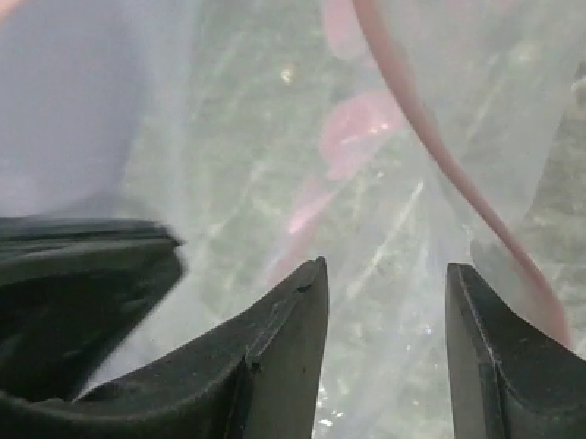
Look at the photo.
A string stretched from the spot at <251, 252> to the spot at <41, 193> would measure 9 inches.
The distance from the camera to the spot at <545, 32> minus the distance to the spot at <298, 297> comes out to 9 inches.
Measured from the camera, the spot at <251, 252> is 19 inches away.
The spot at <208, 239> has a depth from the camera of 21 inches.
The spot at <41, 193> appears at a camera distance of 24 inches.
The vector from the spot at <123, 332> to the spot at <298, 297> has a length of 2 inches.
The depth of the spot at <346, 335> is 16 inches.
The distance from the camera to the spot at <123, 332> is 6 inches.
